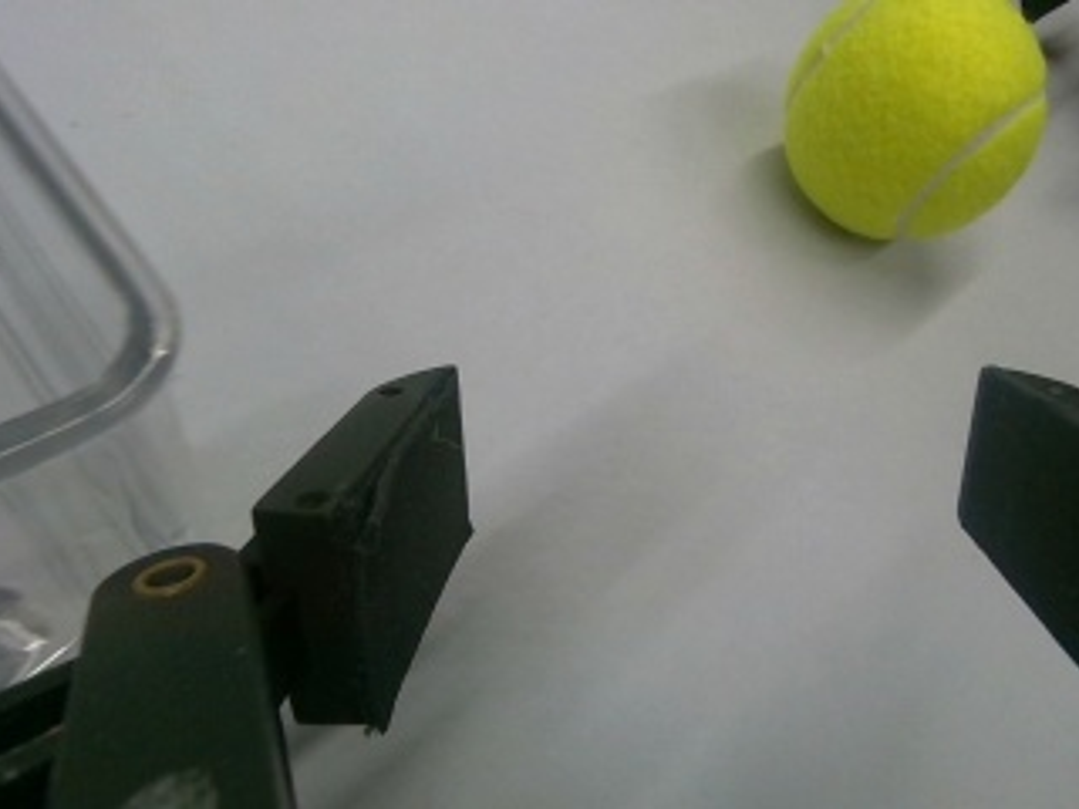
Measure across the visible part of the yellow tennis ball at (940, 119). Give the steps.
Physical size: about 6.1 cm
Edge pixels: (787, 119), (1043, 119)
Size in pixels = 1043 - 787 = 256 px
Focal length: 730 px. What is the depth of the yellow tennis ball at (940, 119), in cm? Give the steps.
Depth = focal length * physical size / size in pixels = 730 * 6.1 / 256 = 17.4 cm
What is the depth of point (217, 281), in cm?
14.5
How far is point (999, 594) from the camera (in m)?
0.168
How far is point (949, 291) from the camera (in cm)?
21.8
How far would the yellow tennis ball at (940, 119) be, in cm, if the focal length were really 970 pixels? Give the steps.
Depth = focal length * physical size / size in pixels = 970 * 6.1 / 256 = 23.1 cm
